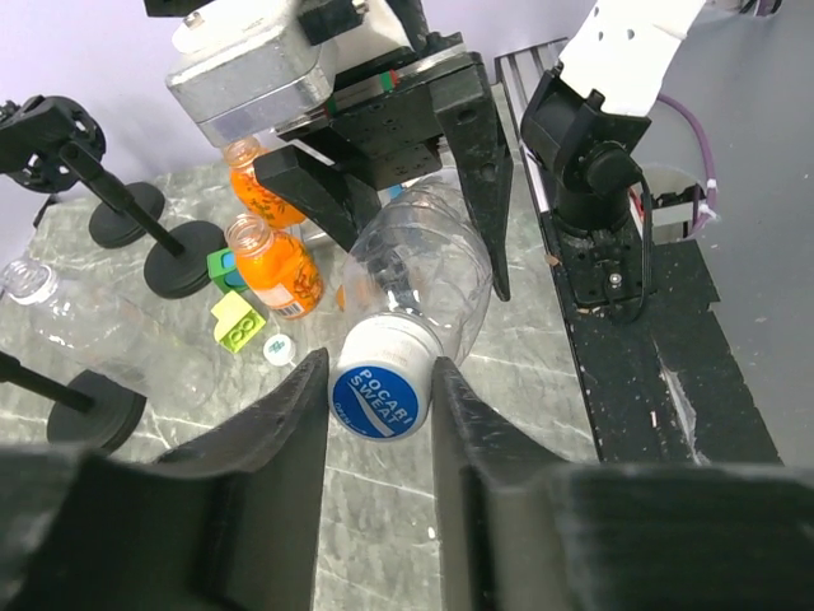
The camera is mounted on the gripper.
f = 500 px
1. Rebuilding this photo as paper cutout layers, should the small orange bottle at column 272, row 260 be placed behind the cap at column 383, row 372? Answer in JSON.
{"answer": "yes"}
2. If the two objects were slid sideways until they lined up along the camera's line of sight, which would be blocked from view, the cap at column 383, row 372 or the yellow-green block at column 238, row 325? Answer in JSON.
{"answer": "the yellow-green block"}
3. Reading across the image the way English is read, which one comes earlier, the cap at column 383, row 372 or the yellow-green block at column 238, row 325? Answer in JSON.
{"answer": "the yellow-green block"}
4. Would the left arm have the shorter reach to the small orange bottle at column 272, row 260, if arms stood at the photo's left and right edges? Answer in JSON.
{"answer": "yes"}
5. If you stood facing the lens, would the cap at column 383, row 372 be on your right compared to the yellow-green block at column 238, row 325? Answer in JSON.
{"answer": "no"}
